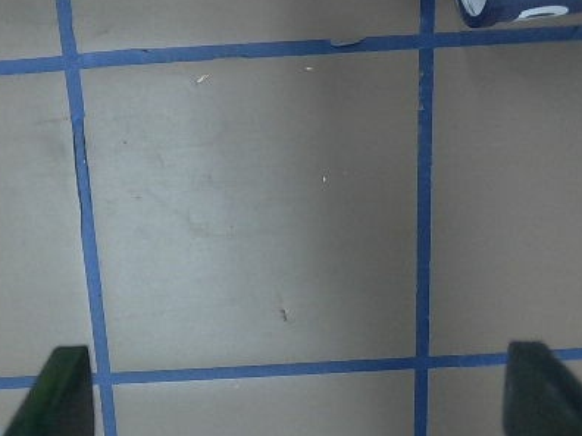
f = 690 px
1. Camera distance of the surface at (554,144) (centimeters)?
about 48.7 cm
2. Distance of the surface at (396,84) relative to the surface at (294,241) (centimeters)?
about 13.0 cm
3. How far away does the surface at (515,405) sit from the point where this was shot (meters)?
about 0.143 m
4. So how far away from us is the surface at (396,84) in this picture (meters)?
about 0.468 m
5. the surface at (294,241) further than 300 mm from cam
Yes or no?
yes
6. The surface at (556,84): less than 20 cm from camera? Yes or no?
no
